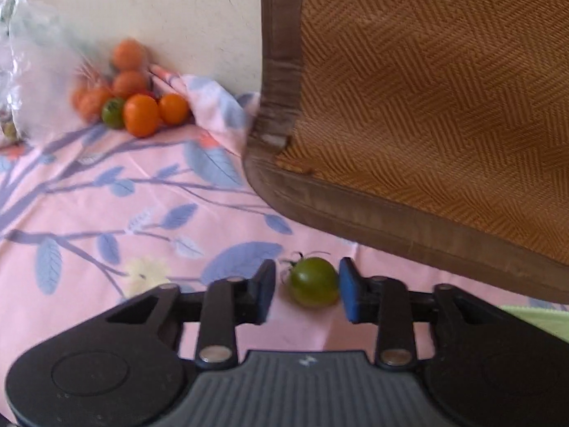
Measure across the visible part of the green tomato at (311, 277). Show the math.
True size ≈ 2.9 cm
Edge pixels: (311, 256), (313, 308)
Apparent size = √((313 − 311)² + (308 − 256)²) = 52 px
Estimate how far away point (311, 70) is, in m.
0.232
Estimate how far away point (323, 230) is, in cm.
20.8
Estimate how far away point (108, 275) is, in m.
0.155
